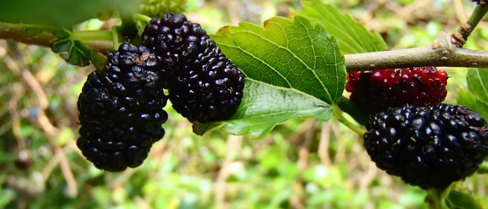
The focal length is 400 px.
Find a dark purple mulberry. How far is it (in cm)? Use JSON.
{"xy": [122, 109], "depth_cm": 7.0}
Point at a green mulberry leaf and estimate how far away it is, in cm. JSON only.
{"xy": [281, 73], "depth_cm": 8.2}
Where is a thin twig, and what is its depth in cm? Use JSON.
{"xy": [46, 121], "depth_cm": 23.1}
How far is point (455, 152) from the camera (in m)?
0.069
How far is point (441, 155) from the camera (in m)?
0.069
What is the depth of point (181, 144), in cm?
28.2
